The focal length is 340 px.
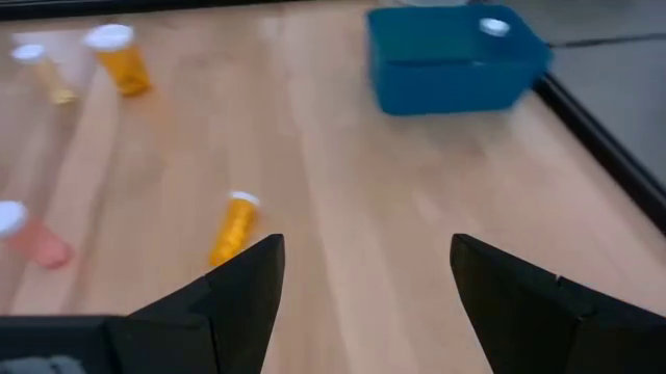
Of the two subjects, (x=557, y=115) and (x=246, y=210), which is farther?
(x=557, y=115)

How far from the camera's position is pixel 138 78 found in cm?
38.2

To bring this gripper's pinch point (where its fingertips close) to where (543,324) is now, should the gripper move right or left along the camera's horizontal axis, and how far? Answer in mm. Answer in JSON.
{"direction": "right", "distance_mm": 30}

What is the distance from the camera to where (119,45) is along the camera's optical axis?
0.345 m

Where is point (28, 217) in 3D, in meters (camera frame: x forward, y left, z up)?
(0.232, 0.212, -0.020)

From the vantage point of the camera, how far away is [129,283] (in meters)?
0.259

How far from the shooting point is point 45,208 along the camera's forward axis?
0.978 ft

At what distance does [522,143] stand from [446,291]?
0.653 feet

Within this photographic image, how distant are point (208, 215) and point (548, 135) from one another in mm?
365

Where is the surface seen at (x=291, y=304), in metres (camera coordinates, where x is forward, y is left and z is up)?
(0.253, 0.032, -0.087)

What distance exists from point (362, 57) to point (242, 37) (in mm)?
174

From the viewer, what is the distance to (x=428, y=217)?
0.302m

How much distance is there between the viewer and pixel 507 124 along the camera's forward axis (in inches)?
14.93

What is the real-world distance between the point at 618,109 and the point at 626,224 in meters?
1.883

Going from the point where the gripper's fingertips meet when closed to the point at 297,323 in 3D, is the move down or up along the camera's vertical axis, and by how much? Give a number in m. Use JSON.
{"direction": "down", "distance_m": 0.080}

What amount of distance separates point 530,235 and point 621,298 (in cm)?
7.7

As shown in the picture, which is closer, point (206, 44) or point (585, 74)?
point (206, 44)

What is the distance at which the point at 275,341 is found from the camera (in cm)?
23.7

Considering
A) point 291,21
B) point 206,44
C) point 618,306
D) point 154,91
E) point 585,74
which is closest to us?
point 618,306

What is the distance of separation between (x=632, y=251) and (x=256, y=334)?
1.121ft

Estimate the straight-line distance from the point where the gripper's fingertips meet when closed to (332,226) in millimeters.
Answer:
186

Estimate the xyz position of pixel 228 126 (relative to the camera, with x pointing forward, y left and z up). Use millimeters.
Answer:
(367, 115, 69)

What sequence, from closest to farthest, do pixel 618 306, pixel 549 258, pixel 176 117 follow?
pixel 618 306 < pixel 549 258 < pixel 176 117

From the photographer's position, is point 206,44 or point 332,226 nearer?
point 332,226

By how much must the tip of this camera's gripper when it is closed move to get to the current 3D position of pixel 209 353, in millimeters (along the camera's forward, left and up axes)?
(-52, 32, -10)

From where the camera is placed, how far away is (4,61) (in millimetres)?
429

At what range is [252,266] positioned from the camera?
8.0cm
